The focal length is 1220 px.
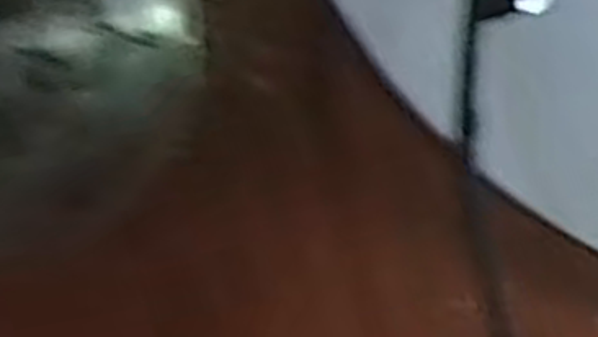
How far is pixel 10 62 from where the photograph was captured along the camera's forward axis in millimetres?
322

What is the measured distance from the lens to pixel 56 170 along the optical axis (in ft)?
1.057

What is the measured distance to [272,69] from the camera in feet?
1.059

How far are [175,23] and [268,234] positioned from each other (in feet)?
0.202

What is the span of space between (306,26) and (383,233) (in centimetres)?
5.9

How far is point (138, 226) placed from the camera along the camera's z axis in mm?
321

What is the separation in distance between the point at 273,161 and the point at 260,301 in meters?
0.038

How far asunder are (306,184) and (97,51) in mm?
67

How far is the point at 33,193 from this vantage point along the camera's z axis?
1.054 feet

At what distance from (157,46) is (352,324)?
9.1cm

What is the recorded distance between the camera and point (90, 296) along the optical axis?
1.037 feet

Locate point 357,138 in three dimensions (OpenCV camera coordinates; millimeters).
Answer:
(15, -8, 334)

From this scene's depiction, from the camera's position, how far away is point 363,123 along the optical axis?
1.097 ft

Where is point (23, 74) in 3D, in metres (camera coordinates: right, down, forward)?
(-0.074, -0.025, 0.322)

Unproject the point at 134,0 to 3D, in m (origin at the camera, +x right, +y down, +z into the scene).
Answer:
(-0.044, -0.045, 0.322)

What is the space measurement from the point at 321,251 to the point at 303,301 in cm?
1.4

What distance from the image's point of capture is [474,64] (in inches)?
11.26

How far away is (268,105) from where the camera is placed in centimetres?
32.2
